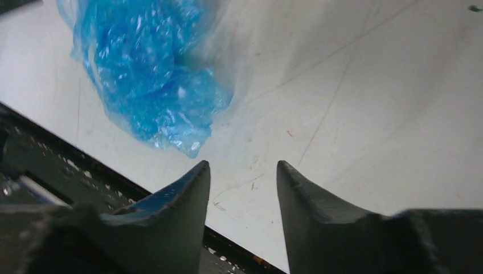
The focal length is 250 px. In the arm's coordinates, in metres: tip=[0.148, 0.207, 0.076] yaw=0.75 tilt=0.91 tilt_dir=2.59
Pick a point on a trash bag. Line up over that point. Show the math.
Trash bag: at (163, 95)
Spot straight below the gripper: (267, 154)
Error right in the image ≈ -0.085 m
Error up in the image ≈ 0.051 m
Image right, in the arm's axes = (cos(yaw), sin(yaw)) = (cos(0.75), sin(0.75)) = (0.732, 0.682)
Image up, in the arm's axes = (-sin(yaw), cos(yaw)) = (-0.682, 0.732)
Move = error right × image right + error up × image up = -0.085 × (0.732, 0.682) + 0.051 × (-0.682, 0.732) = (-0.097, -0.021) m
Target = tip + move = (0.148, 0.207) + (-0.097, -0.021) = (0.051, 0.186) m
Distance to move = √((-0.097)² + (-0.021)²) = 0.099 m
Lined up to begin with (within 0.02 m)? 0.099 ≥ 0.02, so no
